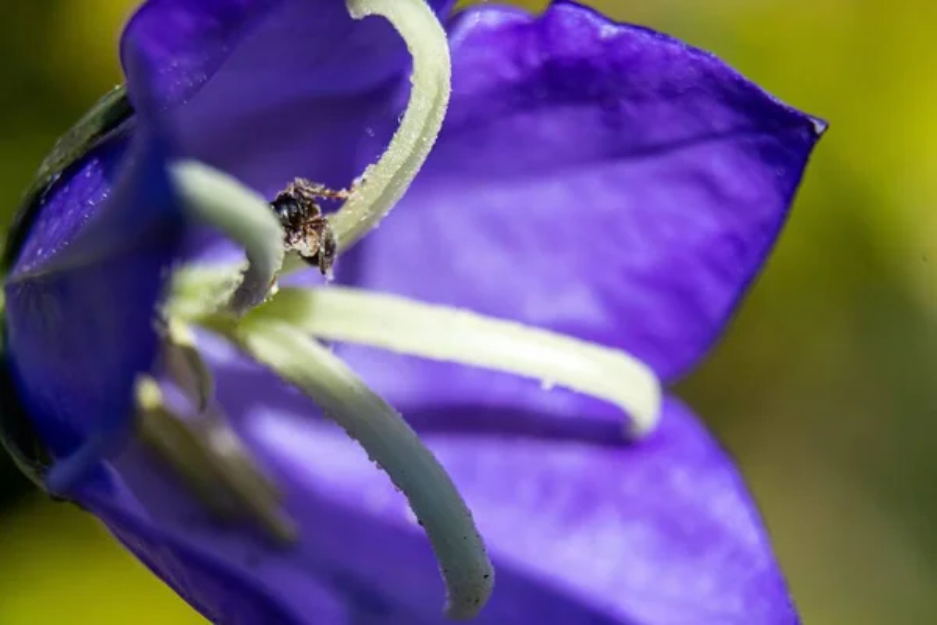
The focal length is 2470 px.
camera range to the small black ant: 7 cm.
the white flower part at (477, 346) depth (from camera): 7 cm.
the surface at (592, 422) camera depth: 8 cm.
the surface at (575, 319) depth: 8 cm.
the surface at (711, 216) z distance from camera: 8 cm.
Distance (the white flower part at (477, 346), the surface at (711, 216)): 1 cm.
